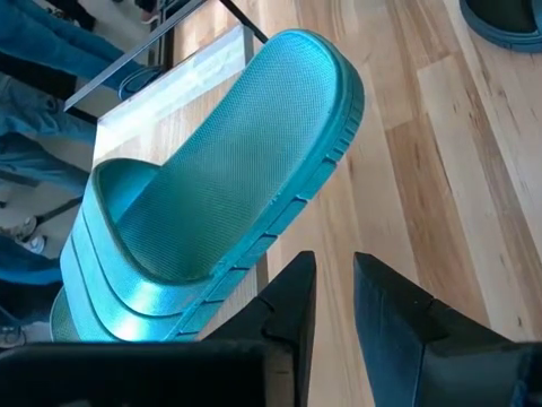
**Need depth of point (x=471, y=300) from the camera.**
About 0.263 m.

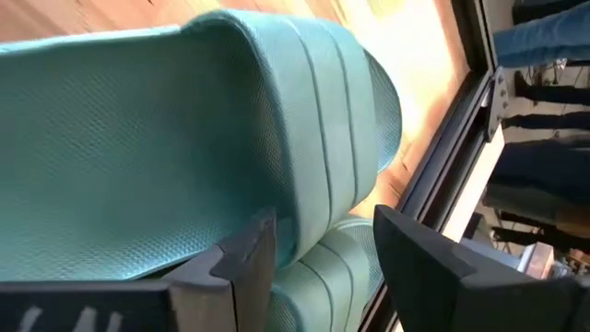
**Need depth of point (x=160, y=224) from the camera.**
About 0.116 m.

